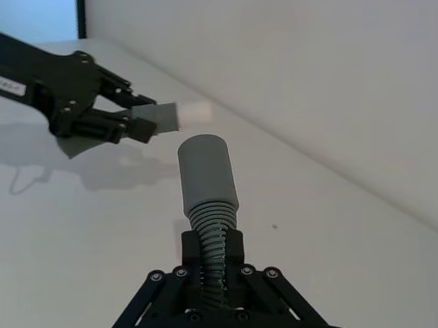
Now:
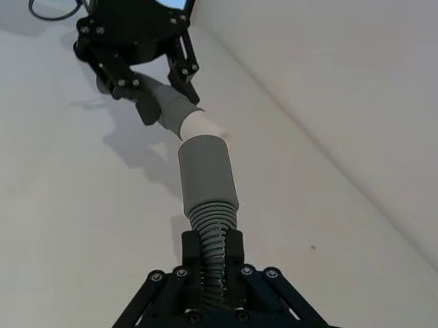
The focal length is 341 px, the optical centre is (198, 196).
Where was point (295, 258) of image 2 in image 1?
[250, 235]
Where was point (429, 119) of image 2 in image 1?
[333, 52]
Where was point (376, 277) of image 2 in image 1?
[332, 225]
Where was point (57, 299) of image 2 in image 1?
out of view
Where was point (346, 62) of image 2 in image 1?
[237, 17]
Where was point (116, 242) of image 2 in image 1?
[54, 292]
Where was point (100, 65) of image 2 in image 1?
moved
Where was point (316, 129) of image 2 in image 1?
[232, 94]
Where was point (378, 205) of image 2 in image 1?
[313, 150]
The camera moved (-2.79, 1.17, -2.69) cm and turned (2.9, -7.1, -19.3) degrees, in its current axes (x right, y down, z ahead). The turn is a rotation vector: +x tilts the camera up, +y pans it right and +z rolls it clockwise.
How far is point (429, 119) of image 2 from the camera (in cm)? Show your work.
In image 1: (333, 52)
Lens distortion: small
With the camera's turn undone = (333, 52) rotated by (-2.9, 7.1, 19.3) degrees = (421, 125)
Shift in x = 421 - 429 = -8 px, too small to triangulate
Depth ≈ 37.4 cm
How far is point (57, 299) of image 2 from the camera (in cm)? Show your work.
In image 1: out of view, so can't triangulate
Depth ≈ 24.4 cm
